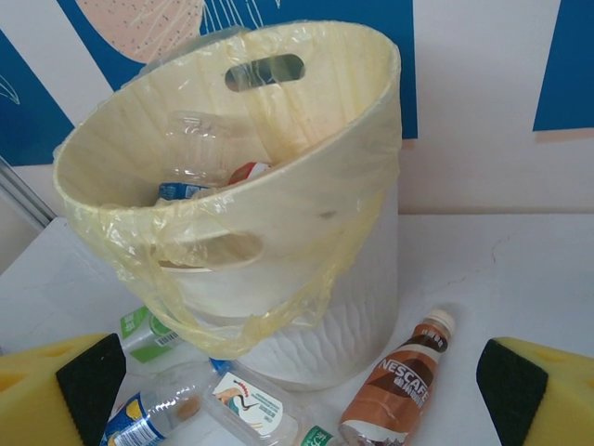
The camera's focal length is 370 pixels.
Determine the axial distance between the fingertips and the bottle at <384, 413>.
13.5 centimeters.
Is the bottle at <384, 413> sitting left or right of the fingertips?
Right.
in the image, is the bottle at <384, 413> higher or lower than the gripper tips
Lower.
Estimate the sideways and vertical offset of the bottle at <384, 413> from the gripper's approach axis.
7.3 centimeters to the right, 21.1 centimeters down.
